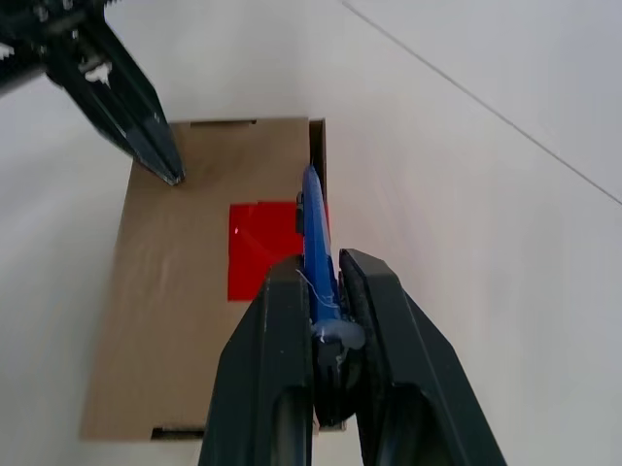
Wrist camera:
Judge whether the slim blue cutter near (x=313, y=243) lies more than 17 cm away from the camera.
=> no
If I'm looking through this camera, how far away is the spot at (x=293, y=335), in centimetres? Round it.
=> about 6 cm
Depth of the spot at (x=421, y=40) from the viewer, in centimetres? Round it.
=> about 31 cm
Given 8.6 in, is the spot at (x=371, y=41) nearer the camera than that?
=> no
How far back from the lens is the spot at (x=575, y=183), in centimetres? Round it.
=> about 25 cm
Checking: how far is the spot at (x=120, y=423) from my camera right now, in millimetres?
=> about 137 mm
